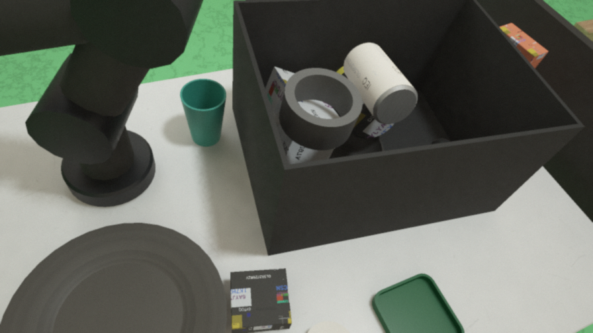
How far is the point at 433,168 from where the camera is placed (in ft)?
1.661

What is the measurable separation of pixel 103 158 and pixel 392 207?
38.9cm

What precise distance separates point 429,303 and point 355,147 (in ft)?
0.938

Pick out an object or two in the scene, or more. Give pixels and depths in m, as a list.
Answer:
- can [380, 84]: 0.547 m
- cup [206, 119]: 0.628 m
- box [259, 300]: 0.526 m

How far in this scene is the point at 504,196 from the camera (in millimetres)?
653

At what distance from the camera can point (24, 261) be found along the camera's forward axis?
54.4 centimetres

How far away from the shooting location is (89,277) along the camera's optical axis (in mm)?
539

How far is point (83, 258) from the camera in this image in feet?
1.793

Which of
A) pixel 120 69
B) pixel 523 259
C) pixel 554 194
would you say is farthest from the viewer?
pixel 554 194

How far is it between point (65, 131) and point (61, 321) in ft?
0.773

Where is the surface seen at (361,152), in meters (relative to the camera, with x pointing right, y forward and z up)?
(0.115, 0.722, 0.025)

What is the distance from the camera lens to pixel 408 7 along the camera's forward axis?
66.6cm

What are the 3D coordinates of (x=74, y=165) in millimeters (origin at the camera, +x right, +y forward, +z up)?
(-328, 600, 1)

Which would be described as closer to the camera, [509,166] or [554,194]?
[509,166]

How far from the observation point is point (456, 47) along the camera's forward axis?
727mm

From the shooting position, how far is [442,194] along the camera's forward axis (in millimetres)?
580

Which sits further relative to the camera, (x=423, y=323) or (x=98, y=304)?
(x=423, y=323)

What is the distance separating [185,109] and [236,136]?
120 mm
